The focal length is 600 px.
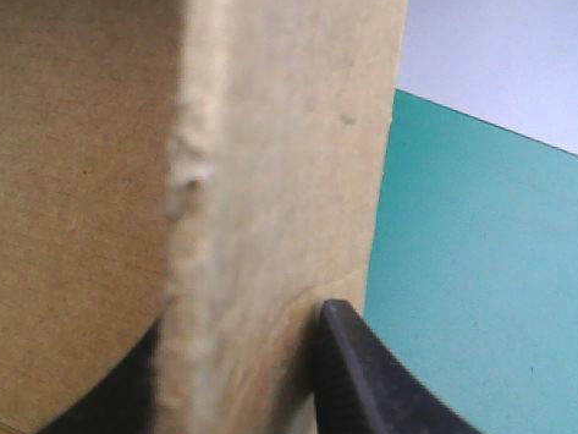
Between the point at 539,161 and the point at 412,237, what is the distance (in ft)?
0.480

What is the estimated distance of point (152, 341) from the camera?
9.7 cm

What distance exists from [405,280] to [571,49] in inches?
51.69

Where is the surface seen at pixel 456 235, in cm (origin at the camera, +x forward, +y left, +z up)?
(54.8, -14.8, -1.6)

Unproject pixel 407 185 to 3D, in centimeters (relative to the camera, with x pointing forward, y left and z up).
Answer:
(58.4, -11.3, 3.1)

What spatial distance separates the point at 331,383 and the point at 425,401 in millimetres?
22

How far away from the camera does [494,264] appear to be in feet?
1.731

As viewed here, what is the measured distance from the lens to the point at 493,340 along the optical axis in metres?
0.491

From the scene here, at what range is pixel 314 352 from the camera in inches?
4.69

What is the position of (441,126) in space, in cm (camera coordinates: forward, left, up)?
(62.1, -15.5, 9.2)

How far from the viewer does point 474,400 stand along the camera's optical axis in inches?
18.41

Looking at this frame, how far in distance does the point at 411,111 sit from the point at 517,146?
0.356 feet

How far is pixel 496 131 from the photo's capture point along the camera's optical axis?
1.998ft

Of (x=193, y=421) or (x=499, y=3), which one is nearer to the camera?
(x=193, y=421)

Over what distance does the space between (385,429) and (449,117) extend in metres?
0.582

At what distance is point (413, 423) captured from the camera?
8.0 cm

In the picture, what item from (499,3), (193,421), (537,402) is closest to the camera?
(193,421)

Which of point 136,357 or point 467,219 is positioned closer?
point 136,357

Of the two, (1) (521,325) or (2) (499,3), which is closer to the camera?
(1) (521,325)

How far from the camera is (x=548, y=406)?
18.11 inches

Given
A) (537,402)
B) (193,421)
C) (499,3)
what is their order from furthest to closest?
(499,3), (537,402), (193,421)

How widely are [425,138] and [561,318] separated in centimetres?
21.1

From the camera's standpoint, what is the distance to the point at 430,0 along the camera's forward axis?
5.812 feet
